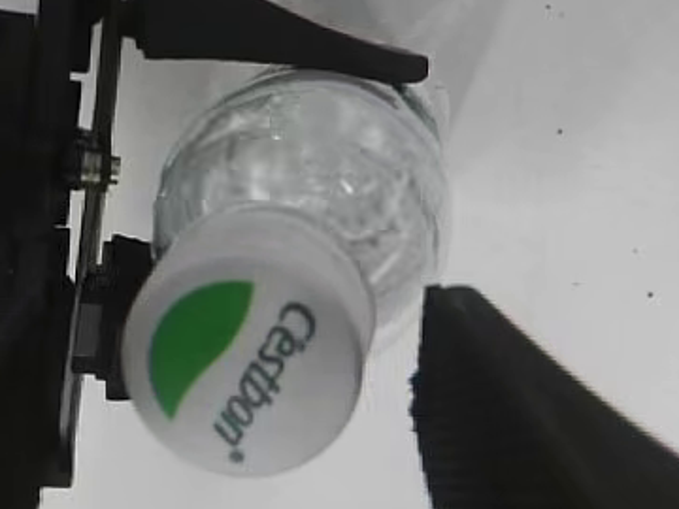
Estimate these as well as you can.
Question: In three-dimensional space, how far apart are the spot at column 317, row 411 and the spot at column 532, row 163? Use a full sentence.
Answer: The actual distance between the spot at column 317, row 411 and the spot at column 532, row 163 is close to 0.173 m.

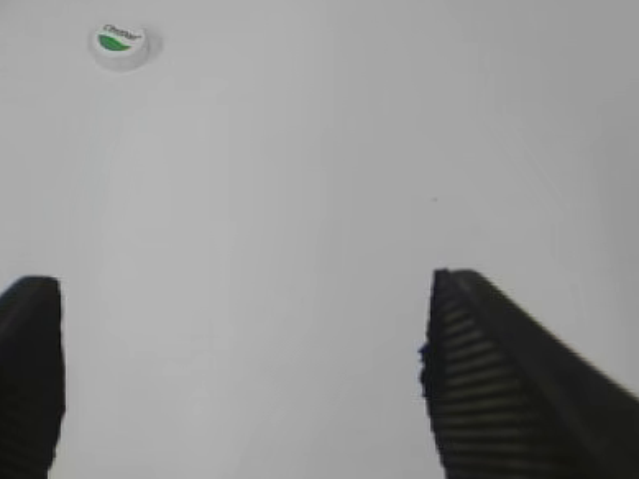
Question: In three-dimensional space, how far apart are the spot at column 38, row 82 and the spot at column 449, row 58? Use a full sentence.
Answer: The actual distance between the spot at column 38, row 82 and the spot at column 449, row 58 is close to 0.247 m.

